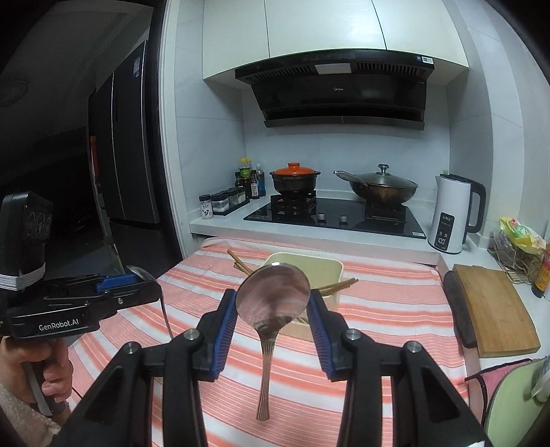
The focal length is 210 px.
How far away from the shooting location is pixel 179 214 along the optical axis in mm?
876

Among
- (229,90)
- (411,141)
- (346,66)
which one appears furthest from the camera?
(229,90)

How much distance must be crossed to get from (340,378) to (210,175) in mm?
1080

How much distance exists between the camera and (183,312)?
469mm

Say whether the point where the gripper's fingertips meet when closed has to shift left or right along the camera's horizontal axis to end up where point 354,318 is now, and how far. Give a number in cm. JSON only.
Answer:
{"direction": "right", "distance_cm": 18.0}

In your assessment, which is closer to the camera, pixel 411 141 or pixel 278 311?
pixel 278 311

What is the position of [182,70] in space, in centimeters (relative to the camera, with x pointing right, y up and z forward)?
(-41.3, 77.2, 68.1)

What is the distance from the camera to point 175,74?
0.659 m

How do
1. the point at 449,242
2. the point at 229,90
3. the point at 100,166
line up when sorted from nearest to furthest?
the point at 449,242
the point at 229,90
the point at 100,166

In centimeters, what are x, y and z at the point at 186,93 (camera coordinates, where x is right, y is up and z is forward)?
(-39.3, 67.1, 75.5)

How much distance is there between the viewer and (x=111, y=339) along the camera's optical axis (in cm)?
36.1

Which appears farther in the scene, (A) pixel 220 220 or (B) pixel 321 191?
(B) pixel 321 191

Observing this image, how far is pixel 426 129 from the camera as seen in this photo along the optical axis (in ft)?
2.587

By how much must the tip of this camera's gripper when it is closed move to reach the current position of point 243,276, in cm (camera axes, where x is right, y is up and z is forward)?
(-8.3, -7.6, 47.2)

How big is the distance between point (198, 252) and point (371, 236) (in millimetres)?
629

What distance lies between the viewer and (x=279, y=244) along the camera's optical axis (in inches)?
28.94

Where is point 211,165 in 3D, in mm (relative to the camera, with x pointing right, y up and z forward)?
(-308, 371, 1023)

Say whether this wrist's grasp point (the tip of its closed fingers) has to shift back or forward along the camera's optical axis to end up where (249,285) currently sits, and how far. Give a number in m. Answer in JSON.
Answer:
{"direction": "back", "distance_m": 0.023}

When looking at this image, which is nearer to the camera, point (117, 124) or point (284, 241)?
point (284, 241)

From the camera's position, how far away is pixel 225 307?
0.315 ft

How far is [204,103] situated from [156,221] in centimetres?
65.3

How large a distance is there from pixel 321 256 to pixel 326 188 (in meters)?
0.653

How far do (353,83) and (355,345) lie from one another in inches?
41.31

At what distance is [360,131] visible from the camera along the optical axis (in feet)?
3.168

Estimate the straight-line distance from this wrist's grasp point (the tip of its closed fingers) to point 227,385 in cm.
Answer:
28.4

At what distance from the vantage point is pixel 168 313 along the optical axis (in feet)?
1.521

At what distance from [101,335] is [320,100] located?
48.71 inches
